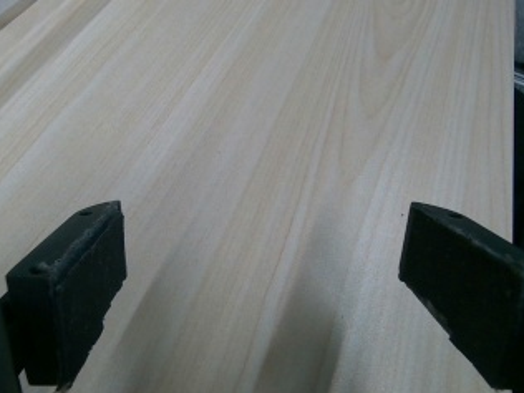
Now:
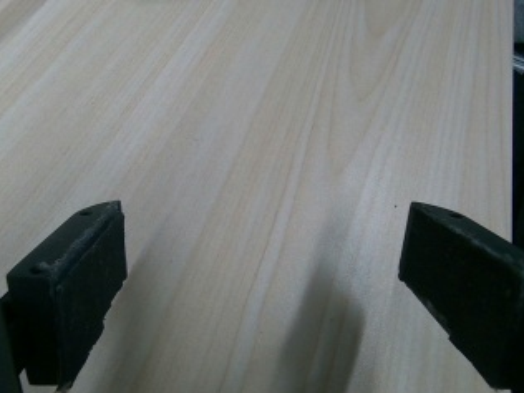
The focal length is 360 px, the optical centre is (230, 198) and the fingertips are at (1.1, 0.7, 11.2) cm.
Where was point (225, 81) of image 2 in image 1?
[245, 99]
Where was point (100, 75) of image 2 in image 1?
[132, 93]
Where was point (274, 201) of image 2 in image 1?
[290, 208]
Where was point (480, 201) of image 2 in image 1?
[482, 212]
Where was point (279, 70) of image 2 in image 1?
[294, 90]
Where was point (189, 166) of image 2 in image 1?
[213, 176]
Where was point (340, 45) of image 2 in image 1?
[351, 67]
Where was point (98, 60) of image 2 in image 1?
[131, 79]
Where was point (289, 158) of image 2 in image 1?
[304, 169]
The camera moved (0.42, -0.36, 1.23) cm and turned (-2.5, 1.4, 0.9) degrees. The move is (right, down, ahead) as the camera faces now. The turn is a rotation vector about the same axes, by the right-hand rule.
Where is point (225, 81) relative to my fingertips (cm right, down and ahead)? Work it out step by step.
In image 1: (245, 99)
Lens distortion: small
With the camera's turn undone = (245, 99) rotated by (2.5, -1.4, -0.9) degrees = (235, 82)
Parallax in x = 235 − 225 = 10 px
Pixels from centre = 235 − 230 = 5 px
Depth = (focal length × move right − pixels from centre × move ahead) / parallax = (360 × 0.42 − 5 × 1.23) / 10 = (151.2 − 6.15) / 10 = 145.05 / 10 = 14.5 cm
Right of the camera = (x − centre x) × depth / focal length = (225 − 230) × 14.5 / 360 = -0.2 cm
Down from the camera = (y − centre y) × depth / focal length = (81 − 198) × 14.5 / 360 = -4.7 cm
From the fingertips = (right, down, depth) − fingertips = (-0.2, -4.7, 14.5) − (1.1, 0.7, 11.2) = (-1.3, -5.4, 3.3) cm
Between the fingers? no
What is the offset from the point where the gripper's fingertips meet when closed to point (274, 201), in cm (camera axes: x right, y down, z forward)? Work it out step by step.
In image 1: (290, 208)
Lens distortion: small
With the camera's turn undone = (290, 208) rotated by (2.5, -1.4, -0.9) degrees = (281, 191)
Parallax in y = 191 − 201 = -10 px
Pixels from centre = 191 − 198 = -7 px
Depth = (focal length × move down − pixels from centre × move ahead) / parallax = (360 × (-0.36) − (-7) × 1.23) / (-10) = (-129.6 − (-8.61)) / (-10) = -120.99 / (-10) = 12.1 cm
Right of the camera = (x − centre x) × depth / focal length = (274 − 230) × 12.1 / 360 = 1.5 cm
Down from the camera = (y − centre y) × depth / focal length = (201 − 198) × 12.1 / 360 = 0.1 cm
From the fingertips = (right, down, depth) − fingertips = (1.5, 0.1, 12.1) − (1.1, 0.7, 11.2) = (0.4, -0.6, 0.9) cm
Between the fingers? maybe
